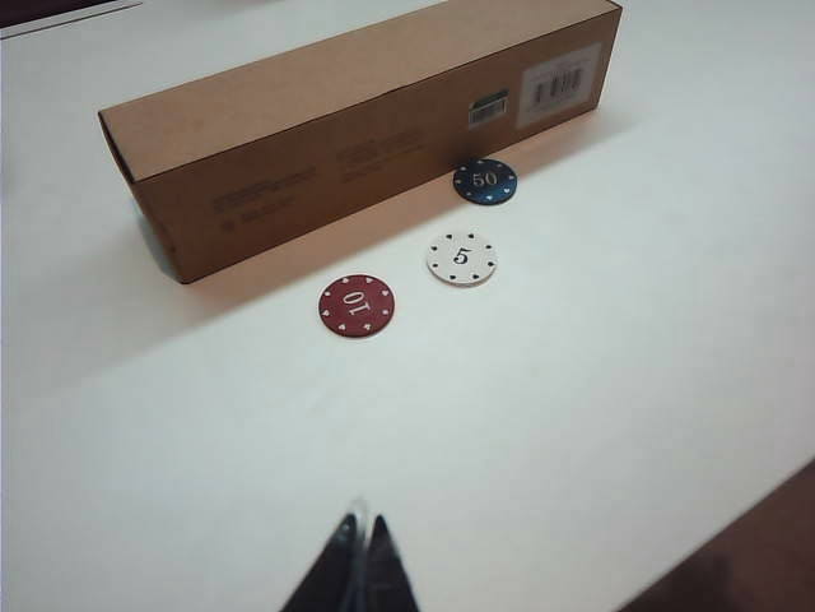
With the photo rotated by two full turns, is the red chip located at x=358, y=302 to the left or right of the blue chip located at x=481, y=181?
left
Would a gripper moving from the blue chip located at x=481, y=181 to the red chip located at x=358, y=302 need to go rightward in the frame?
no
